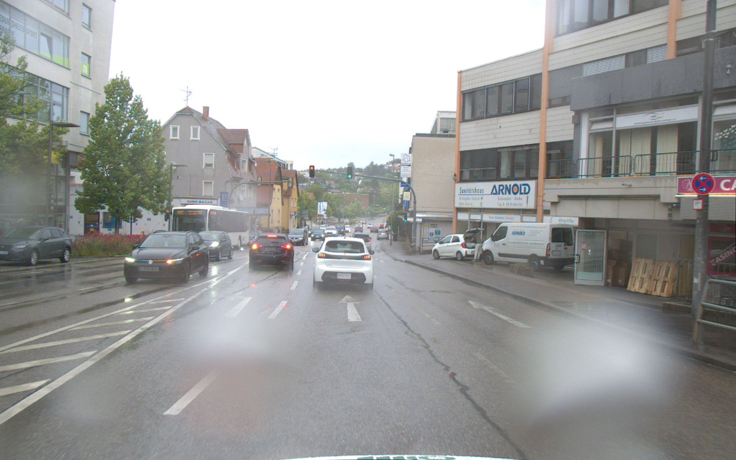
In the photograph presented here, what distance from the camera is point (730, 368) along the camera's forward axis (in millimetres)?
7918

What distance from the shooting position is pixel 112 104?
4678cm

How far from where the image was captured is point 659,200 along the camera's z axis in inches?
800

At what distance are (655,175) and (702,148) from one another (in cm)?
205

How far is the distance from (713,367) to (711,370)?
26 cm

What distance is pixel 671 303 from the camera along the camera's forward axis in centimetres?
1316

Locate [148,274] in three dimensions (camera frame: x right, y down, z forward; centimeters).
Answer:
(-657, 133, 1803)

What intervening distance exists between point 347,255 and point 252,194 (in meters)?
62.1

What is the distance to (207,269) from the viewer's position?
2123 centimetres

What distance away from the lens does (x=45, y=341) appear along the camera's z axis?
8.35 m

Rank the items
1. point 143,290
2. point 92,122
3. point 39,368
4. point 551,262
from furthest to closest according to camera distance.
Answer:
point 92,122 → point 551,262 → point 143,290 → point 39,368

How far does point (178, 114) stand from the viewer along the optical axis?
66.4 meters

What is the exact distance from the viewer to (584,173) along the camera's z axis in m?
25.0

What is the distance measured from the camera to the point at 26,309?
12.0 m

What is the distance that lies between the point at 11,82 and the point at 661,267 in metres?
29.0

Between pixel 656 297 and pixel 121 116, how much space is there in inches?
1498

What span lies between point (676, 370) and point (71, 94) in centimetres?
4689

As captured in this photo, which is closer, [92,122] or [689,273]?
[689,273]

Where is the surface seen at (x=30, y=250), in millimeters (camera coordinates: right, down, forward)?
(-13664, 929, 24595)

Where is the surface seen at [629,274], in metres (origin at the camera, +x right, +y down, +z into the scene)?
(10.24, 1.83, 24.79)

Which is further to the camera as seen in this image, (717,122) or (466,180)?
(466,180)

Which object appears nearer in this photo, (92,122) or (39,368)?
(39,368)

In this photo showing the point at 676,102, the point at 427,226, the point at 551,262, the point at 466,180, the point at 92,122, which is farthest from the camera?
the point at 427,226
